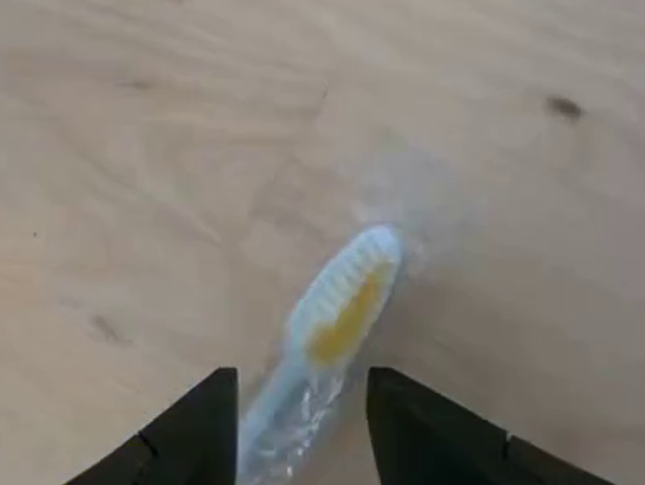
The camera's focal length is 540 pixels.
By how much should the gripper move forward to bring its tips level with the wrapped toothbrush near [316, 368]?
0.5 inches.
